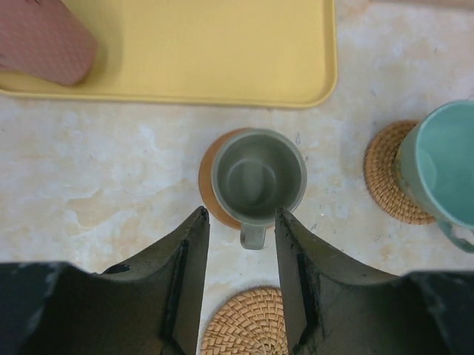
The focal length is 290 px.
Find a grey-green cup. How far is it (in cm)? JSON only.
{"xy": [259, 177], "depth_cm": 24.3}
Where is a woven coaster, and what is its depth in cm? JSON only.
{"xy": [389, 196], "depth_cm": 26.4}
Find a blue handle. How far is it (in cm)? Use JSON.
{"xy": [461, 243], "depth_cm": 25.8}
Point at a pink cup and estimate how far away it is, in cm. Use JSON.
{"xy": [47, 44], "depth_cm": 19.3}
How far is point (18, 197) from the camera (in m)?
0.234
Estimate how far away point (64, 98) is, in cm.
24.4
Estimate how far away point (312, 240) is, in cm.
9.9
